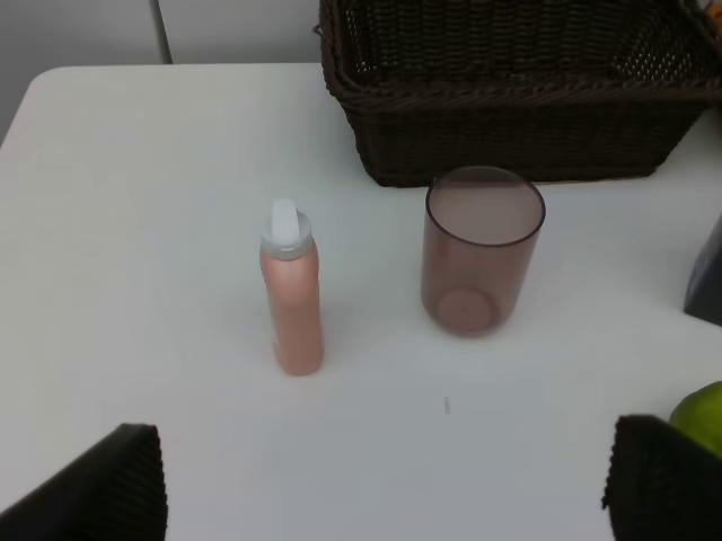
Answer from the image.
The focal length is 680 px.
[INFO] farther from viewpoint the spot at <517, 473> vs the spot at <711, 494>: the spot at <517, 473>
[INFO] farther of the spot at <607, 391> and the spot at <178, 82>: the spot at <178, 82>
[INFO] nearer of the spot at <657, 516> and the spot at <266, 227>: the spot at <657, 516>
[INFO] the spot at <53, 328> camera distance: 0.465 meters
